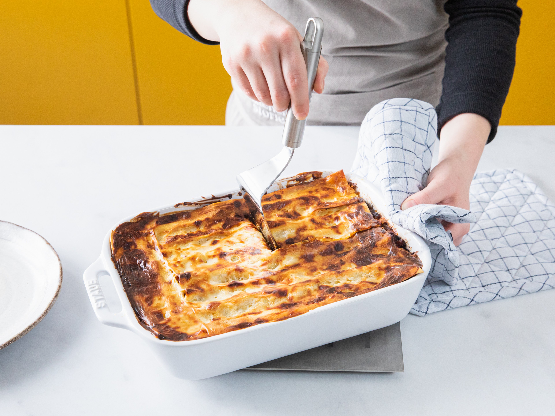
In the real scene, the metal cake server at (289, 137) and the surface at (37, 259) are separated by 12 inches, point to point.
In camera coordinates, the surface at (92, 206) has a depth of 35 inches.
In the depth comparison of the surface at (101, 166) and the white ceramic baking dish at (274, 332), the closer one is the white ceramic baking dish at (274, 332).
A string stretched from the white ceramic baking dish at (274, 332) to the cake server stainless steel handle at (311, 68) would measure 10 inches.
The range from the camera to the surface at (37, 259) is 30 inches.
